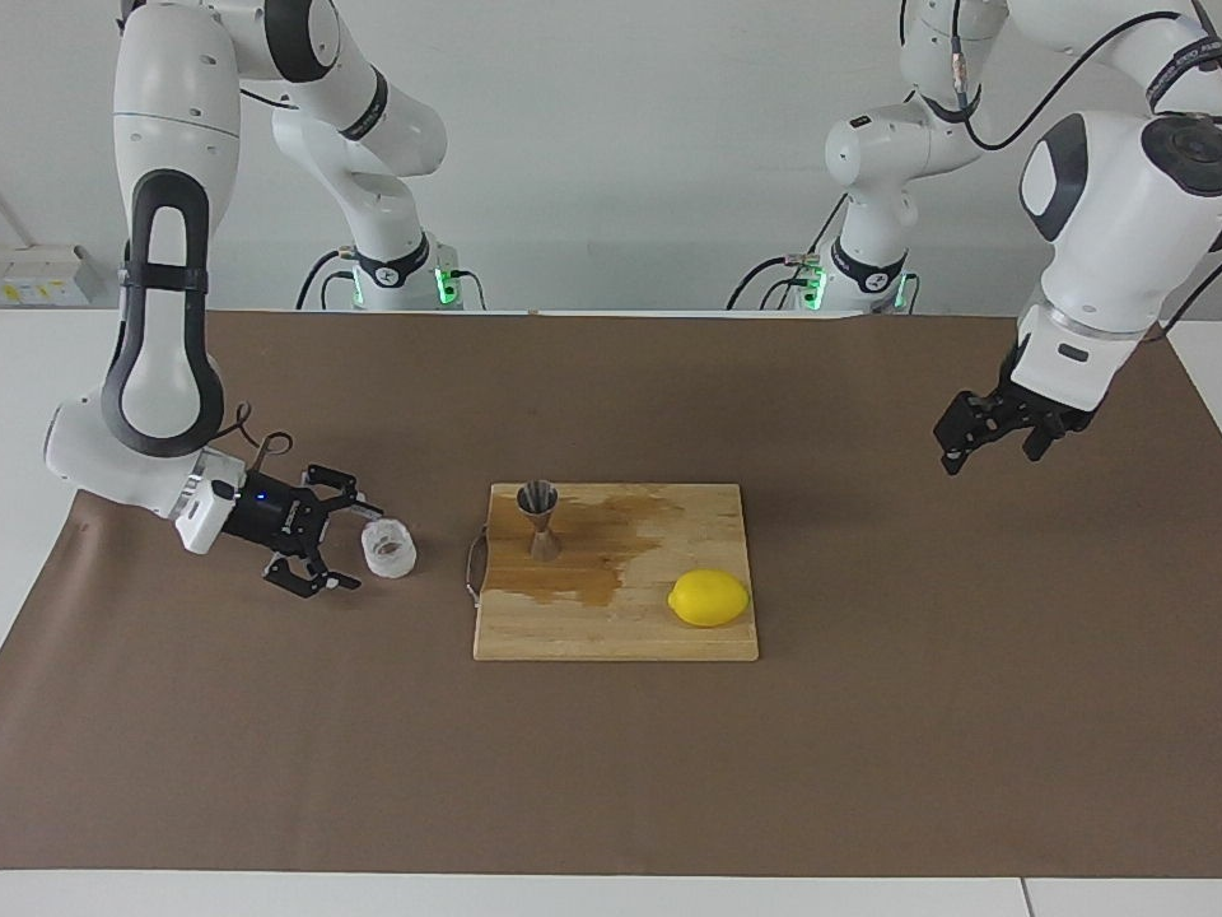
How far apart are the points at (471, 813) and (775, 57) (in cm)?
145.6
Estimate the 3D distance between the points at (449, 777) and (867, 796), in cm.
44.2
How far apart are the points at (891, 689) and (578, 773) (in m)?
0.368
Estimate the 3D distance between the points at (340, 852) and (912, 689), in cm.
64.0
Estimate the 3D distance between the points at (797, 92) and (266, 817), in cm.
157.1
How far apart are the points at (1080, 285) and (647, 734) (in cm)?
60.0
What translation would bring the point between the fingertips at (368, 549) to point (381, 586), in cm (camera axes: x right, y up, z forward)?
1.0, -4.7, 1.7
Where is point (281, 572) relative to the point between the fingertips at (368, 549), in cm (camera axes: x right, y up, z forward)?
-6.8, -1.5, -8.6
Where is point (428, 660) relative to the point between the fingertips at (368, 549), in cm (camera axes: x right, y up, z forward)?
8.3, -12.3, -4.2
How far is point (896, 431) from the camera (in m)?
1.107
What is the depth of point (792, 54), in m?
1.550
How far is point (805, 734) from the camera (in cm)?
86.1
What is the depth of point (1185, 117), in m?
0.526
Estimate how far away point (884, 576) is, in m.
0.976
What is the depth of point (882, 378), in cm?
116.9
